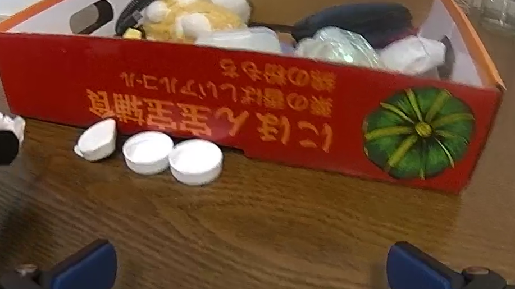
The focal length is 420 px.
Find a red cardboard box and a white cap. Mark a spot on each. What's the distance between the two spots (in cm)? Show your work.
Red cardboard box: pixel (356, 121), depth: about 21.3 cm
White cap: pixel (197, 161), depth: about 23.2 cm
Difference across the image: about 8.8 cm
Depth difference = 23.2 - 21.3 = 1.9 cm
Straight-line distance = sqrt(difference across the image^2 + depth difference^2) = sqrt(8.8^2 + 1.9^2) = 9.0 cm
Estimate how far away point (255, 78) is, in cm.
21.3
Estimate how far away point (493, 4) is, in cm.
48.2
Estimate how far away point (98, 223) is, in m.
0.205
